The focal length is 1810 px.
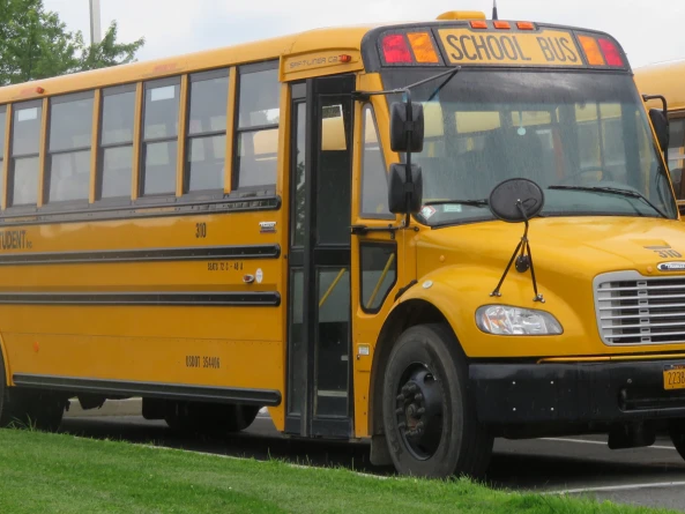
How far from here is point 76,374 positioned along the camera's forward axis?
47.7ft

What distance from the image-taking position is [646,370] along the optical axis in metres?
9.79

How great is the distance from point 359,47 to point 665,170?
2049mm

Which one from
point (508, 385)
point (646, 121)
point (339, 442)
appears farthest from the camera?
point (339, 442)

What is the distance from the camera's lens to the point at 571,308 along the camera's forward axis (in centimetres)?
974

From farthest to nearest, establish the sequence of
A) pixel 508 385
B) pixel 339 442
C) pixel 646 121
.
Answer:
pixel 339 442, pixel 646 121, pixel 508 385

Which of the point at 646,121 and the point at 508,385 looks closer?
the point at 508,385

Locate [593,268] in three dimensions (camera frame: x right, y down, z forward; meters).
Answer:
(1.34, 0.06, 9.71)

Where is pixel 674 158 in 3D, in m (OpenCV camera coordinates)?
(2.52, -0.75, 13.79)

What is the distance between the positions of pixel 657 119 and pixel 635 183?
76cm

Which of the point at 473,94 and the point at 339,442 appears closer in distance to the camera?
the point at 473,94

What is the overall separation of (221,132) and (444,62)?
7.30 feet

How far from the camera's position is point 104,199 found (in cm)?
1412

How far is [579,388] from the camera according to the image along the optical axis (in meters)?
9.70

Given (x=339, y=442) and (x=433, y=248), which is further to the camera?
(x=339, y=442)

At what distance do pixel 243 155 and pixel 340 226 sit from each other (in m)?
1.30

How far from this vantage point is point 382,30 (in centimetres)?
1115

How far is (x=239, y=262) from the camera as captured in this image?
40.4ft

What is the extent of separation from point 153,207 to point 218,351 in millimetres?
1395

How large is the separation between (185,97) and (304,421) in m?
2.87

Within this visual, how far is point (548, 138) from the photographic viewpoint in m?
10.9

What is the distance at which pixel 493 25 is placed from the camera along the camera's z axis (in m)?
11.4

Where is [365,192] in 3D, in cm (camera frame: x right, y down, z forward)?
(14, -40, 1107)
